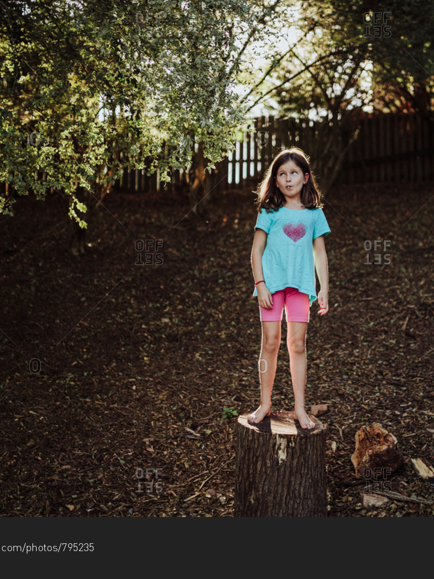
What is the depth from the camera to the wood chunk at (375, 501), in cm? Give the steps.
Edges: (362, 500), (390, 500)
True size parallel to the image plane ≈ 21.5 cm
Size in pixels = 390 − 362 = 28 px
Focal length ≈ 580 px
Depth = focal length × true size / size in pixels = 580 × 21.5 / 28 = 445.4 cm
